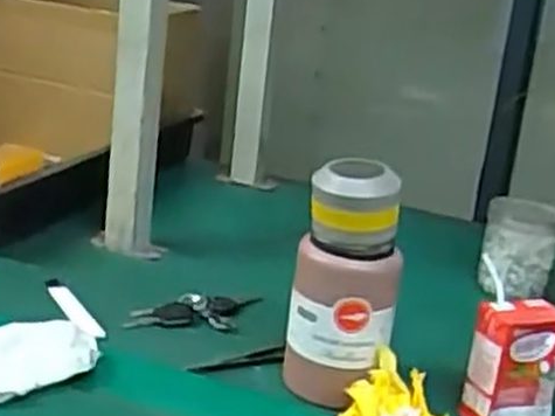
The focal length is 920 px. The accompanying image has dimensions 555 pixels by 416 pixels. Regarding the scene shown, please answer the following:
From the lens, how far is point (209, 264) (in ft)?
3.457

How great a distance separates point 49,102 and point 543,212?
655 millimetres

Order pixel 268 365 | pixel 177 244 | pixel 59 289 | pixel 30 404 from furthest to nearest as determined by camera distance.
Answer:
1. pixel 177 244
2. pixel 59 289
3. pixel 268 365
4. pixel 30 404

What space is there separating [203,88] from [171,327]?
0.558 m

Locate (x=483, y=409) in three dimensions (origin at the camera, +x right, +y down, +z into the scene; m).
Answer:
(0.169, 0.166, 0.789)

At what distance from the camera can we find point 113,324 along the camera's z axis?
35.15 inches

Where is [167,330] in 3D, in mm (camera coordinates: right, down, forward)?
(-107, 118, 897)

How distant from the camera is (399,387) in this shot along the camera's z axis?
764 mm

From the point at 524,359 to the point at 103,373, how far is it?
0.351m

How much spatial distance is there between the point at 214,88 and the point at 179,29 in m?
0.101

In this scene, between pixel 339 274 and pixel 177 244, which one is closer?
pixel 339 274

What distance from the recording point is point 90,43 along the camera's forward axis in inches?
47.69

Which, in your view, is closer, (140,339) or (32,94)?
(140,339)

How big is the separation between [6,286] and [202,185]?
428 millimetres

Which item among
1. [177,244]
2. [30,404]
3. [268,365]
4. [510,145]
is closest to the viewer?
[30,404]

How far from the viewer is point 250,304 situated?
0.961 metres

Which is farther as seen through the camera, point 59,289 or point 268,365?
point 59,289

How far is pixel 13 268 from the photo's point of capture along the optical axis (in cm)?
97.7

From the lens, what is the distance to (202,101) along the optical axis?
4.525ft

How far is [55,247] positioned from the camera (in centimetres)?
104.6

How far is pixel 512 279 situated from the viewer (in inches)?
41.88

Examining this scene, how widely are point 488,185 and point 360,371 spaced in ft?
1.916

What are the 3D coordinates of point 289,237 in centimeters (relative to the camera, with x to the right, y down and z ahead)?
(1.3, 3.5, 111.3)
